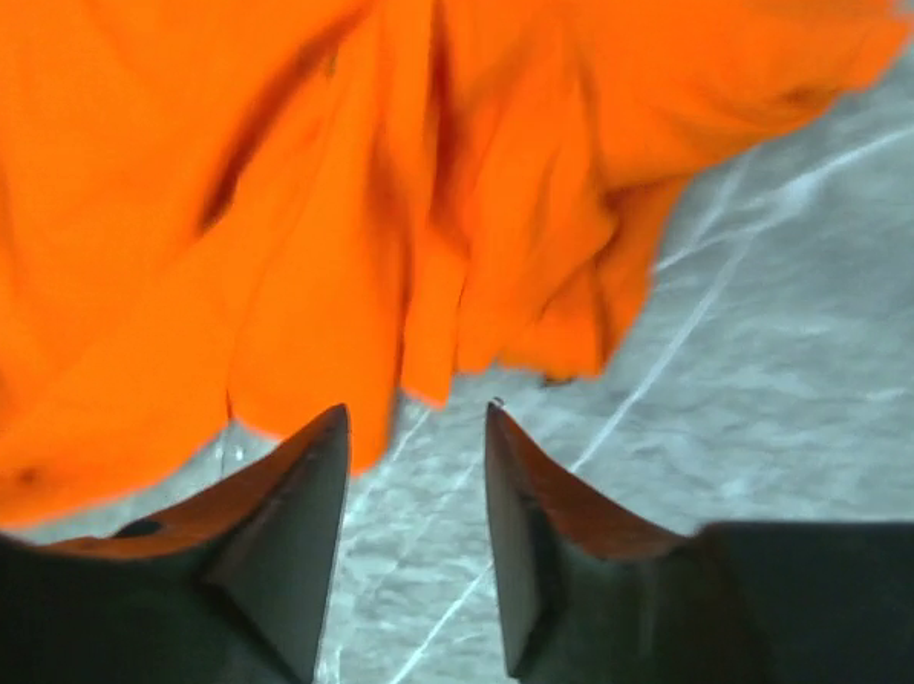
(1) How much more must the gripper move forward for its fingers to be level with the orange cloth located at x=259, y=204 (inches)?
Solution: ~4.7 in.
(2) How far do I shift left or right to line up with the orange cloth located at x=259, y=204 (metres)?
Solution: Left: 0.068 m.
